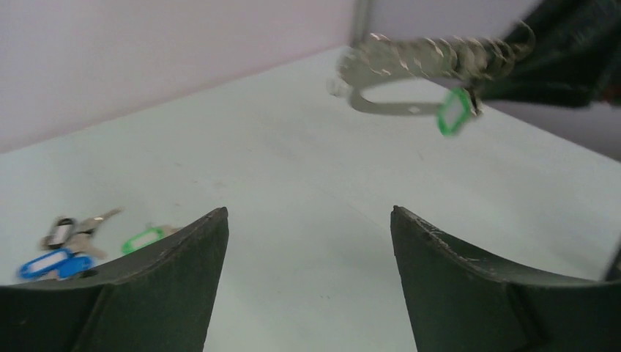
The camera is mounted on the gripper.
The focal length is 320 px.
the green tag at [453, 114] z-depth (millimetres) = 224
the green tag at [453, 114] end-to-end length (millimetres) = 32
